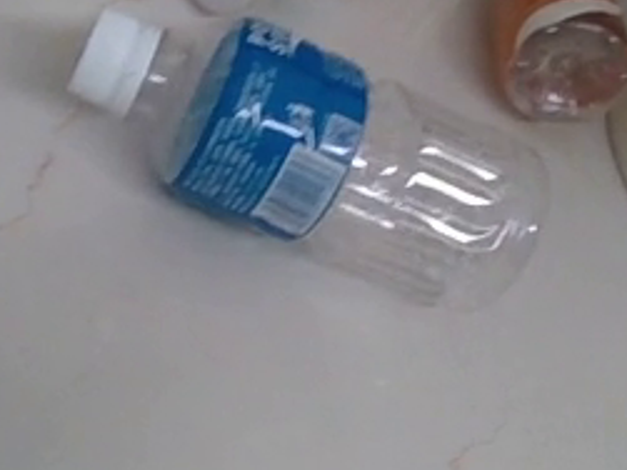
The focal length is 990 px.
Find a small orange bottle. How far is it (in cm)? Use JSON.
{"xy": [563, 46], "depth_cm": 42.5}
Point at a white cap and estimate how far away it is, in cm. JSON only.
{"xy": [121, 51], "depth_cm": 30.3}
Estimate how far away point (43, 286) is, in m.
0.291
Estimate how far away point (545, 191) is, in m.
0.335
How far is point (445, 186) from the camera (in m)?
0.322
